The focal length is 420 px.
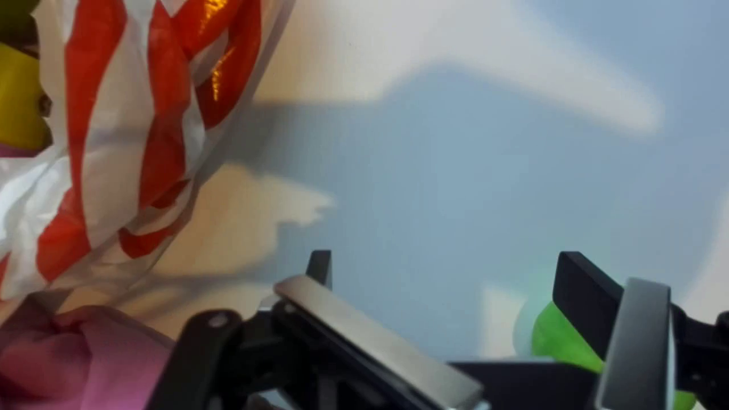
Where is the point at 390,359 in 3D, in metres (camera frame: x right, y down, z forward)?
(0.005, 0.031, 0.085)

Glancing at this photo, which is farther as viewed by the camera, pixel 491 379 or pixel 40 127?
pixel 40 127

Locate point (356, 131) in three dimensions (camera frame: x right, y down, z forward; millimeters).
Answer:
(-6, -47, 261)

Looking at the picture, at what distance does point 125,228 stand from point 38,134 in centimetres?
8.2

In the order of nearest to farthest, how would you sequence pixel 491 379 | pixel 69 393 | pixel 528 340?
pixel 491 379 < pixel 69 393 < pixel 528 340

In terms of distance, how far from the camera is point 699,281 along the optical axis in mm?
266

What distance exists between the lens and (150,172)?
18.9 cm

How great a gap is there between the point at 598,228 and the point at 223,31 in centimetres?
24.5

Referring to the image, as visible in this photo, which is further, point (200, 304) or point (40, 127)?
point (200, 304)

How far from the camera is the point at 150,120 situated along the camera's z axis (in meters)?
0.176

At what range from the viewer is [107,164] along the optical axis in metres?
0.177

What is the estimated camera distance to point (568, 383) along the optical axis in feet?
0.287

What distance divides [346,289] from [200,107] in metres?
0.141

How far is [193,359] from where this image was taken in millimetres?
90

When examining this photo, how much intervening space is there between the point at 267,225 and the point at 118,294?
110mm

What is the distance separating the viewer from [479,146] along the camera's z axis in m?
0.259

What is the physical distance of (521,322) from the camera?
27.4cm

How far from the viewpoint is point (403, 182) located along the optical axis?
0.264 meters

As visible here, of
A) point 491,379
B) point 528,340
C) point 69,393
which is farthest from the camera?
point 528,340

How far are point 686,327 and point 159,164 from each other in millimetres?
203

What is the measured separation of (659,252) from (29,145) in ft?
1.249

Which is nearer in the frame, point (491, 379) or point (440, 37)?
point (491, 379)

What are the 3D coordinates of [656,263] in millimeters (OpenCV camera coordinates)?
(184, 36, 266)
